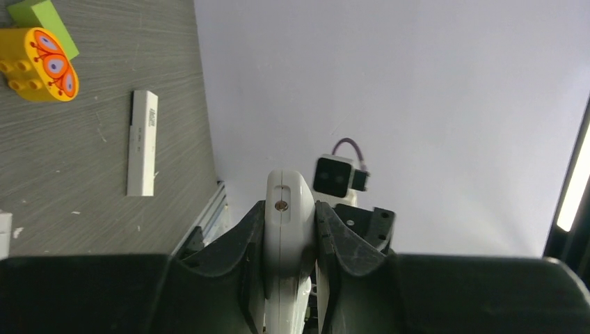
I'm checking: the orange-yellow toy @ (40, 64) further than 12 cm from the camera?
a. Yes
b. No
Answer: a. Yes
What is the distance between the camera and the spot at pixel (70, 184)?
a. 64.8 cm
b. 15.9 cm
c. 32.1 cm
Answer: c. 32.1 cm
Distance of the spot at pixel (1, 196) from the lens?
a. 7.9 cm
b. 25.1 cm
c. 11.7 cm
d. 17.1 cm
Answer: b. 25.1 cm
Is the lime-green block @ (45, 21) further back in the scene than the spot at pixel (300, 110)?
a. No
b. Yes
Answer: a. No
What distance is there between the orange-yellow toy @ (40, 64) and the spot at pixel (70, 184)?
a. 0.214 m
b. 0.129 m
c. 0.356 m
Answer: b. 0.129 m
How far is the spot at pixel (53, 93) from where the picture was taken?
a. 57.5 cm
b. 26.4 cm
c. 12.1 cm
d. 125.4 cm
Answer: b. 26.4 cm
